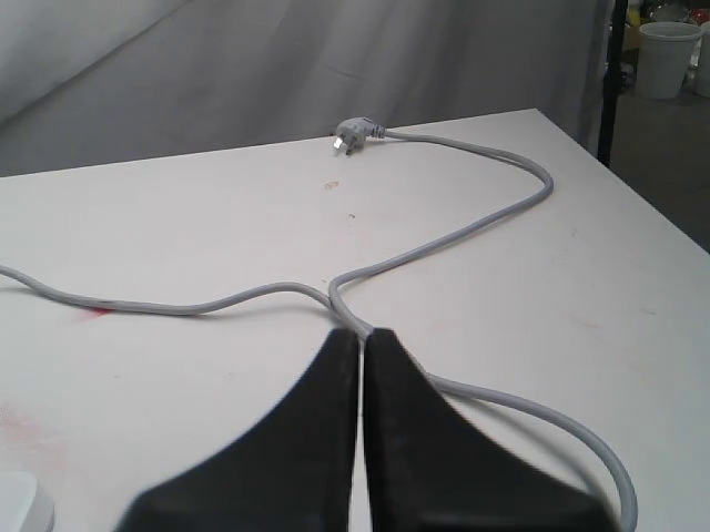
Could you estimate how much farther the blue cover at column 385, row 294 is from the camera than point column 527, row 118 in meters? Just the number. blue cover not visible
